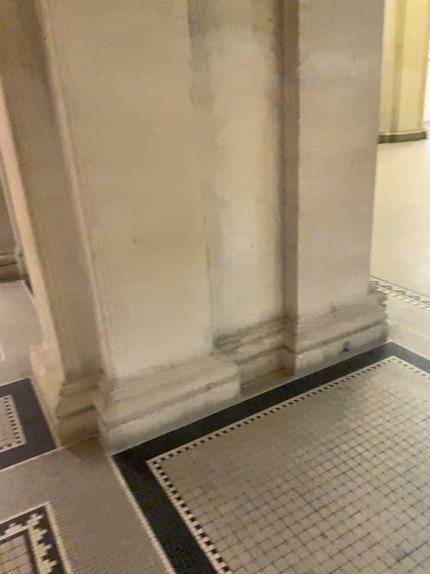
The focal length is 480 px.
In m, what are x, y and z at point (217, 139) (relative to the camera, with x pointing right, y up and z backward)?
(0.02, 0.66, -2.22)

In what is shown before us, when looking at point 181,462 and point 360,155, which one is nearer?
point 181,462

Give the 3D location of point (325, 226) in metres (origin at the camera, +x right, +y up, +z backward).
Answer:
(0.61, 0.30, -2.61)

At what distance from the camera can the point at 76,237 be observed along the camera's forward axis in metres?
1.99

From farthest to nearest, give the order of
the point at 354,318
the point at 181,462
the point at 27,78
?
the point at 354,318 → the point at 181,462 → the point at 27,78

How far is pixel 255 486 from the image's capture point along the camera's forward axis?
1933 millimetres

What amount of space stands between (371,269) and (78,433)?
9.47 feet

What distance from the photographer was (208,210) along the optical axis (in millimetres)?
2320

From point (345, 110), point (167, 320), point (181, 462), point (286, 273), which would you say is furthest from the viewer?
point (286, 273)

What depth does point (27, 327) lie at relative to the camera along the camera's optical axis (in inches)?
138

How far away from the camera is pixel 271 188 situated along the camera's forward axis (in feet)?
8.06

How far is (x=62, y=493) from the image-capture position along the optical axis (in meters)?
1.96

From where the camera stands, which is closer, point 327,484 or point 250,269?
point 327,484

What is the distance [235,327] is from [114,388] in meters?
0.75

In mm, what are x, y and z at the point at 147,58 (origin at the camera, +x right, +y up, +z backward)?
(-257, 862, -1847)

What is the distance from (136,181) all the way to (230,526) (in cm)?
139

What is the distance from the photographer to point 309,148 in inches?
94.4

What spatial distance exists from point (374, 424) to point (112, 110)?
1.80 metres

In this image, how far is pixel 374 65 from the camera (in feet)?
7.99

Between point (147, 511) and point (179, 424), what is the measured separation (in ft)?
1.77

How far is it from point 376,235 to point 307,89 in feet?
9.17

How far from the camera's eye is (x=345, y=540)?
5.53 feet

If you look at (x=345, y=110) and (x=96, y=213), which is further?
(x=345, y=110)
